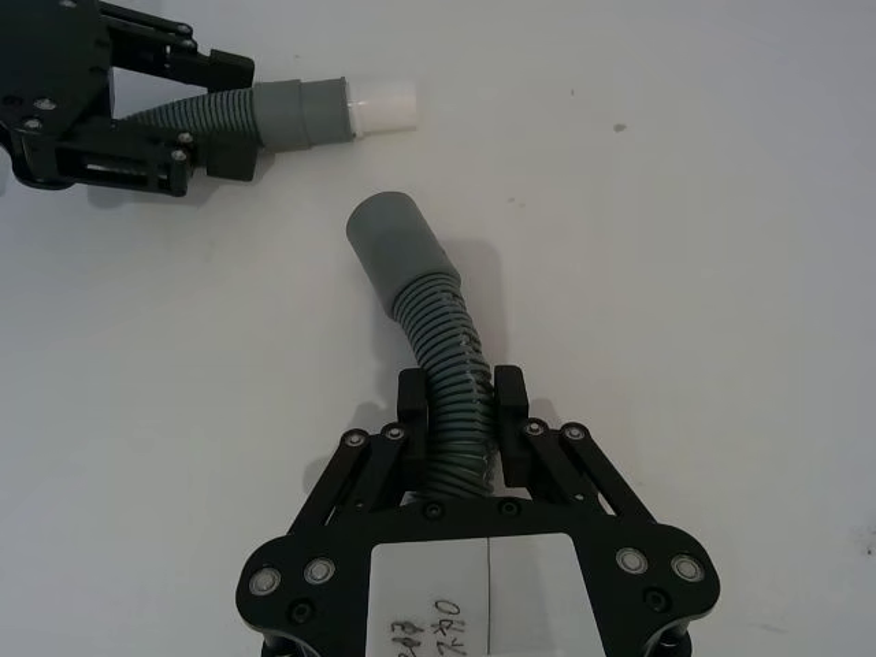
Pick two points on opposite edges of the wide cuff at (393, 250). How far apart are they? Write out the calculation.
True size: about 2.6 cm
Endpoints: (364, 269), (430, 228)
Size in the image = sqrt((430 - 364)^2 + (269 - 228)^2) = 78 px
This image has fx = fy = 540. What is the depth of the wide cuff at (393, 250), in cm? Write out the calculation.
Distance from the camera = focal length * true size / size in the image = 540 * 2.6 / 78 = 18.0 cm
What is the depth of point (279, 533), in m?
0.154
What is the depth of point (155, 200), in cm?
20.7
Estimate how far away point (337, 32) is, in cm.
24.1
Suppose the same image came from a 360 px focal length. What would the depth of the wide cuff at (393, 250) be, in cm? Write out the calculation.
Distance from the camera = focal length * true size / size in the image = 360 * 2.6 / 78 = 12.0 cm
